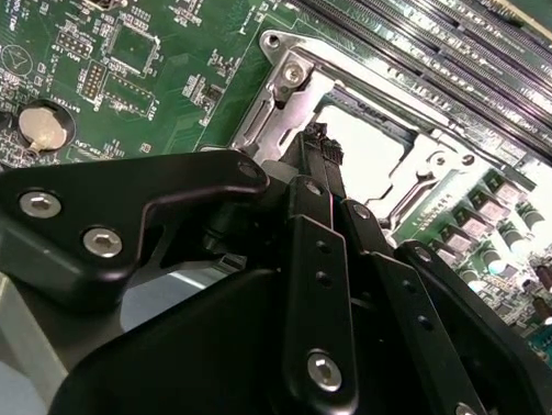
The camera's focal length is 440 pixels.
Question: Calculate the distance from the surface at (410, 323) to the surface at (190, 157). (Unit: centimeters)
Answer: 6.1

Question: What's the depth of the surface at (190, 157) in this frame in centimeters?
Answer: 10.4

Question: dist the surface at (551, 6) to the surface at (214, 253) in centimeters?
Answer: 14.3

